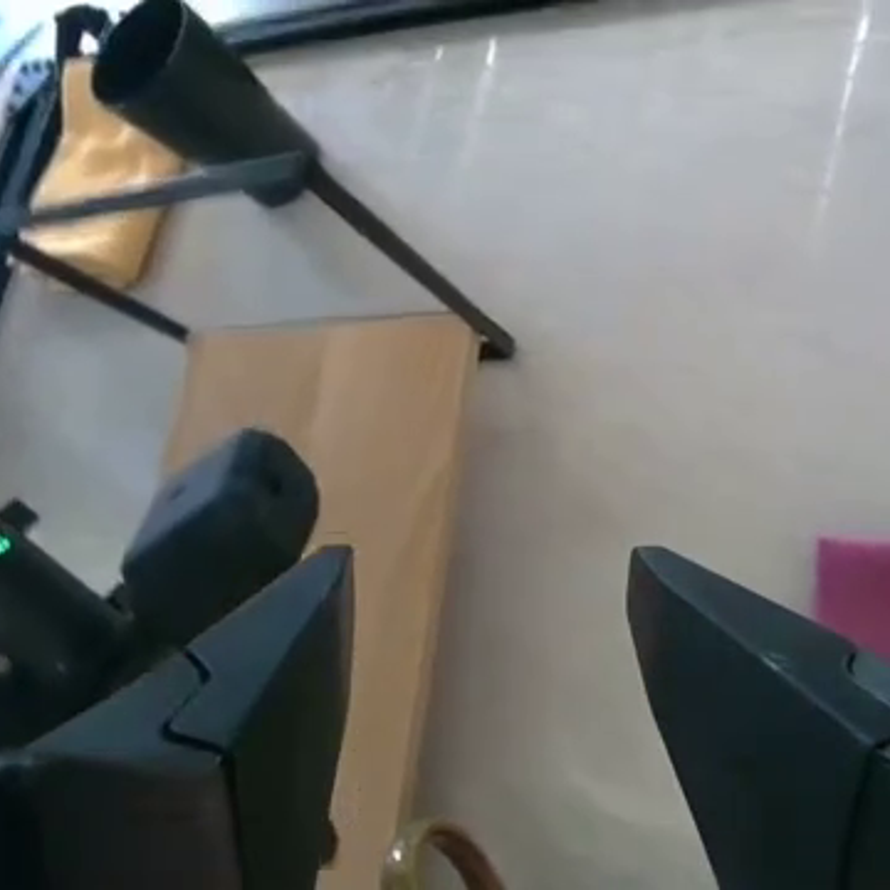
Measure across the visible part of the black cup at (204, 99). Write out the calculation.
Real span ~ 6.5 cm
Edges: (163, 142), (241, 63)
Span in pixels = sqrt((241 - 163)**2 + (142 - 63)**2) = 111 px
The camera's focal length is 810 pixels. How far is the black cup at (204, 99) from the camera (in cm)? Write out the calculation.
Distance from the camera = focal length * real span / span in pixels = 810 * 6.5 / 111 = 47.4 cm
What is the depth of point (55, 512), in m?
0.585
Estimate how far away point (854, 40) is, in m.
0.381
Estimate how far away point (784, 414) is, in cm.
35.2
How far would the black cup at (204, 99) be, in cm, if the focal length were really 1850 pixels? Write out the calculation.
Distance from the camera = focal length * real span / span in pixels = 1850 * 6.5 / 111 = 108.3 cm
